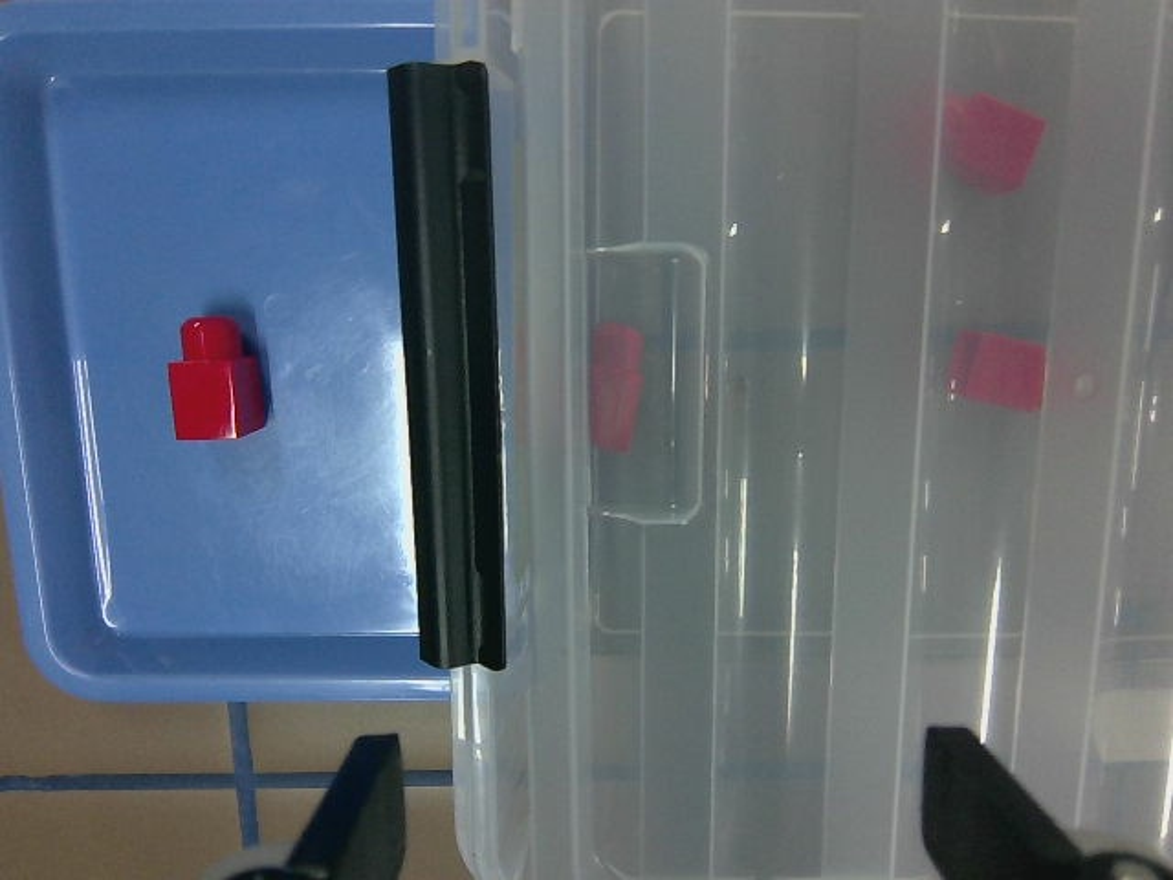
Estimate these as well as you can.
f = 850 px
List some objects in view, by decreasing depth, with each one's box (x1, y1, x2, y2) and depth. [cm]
red toy block: [949, 330, 1047, 411]; 41.8 cm
blue plastic tray: [0, 0, 447, 700]; 40.7 cm
red toy block: [944, 94, 1047, 194]; 39.9 cm
red toy block: [169, 317, 266, 440]; 39.6 cm
red toy block: [590, 323, 643, 453]; 38.9 cm

